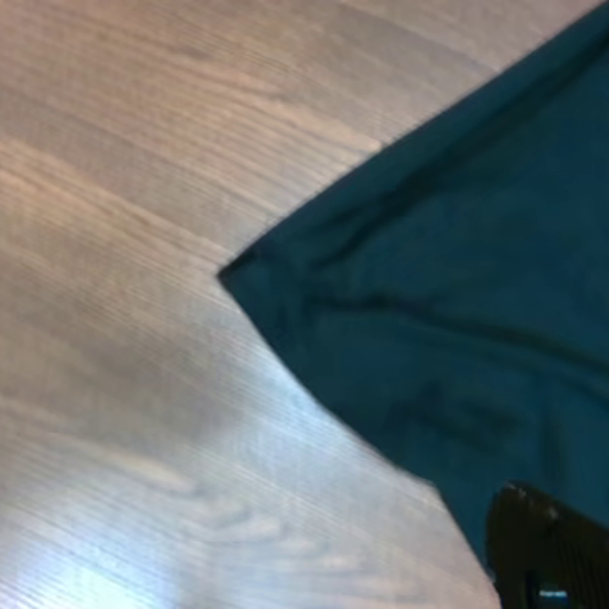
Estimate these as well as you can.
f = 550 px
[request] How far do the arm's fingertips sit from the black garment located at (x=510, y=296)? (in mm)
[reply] 372 mm.
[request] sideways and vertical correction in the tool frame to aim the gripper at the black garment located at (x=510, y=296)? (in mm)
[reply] Right: 203 mm, then down: 100 mm.
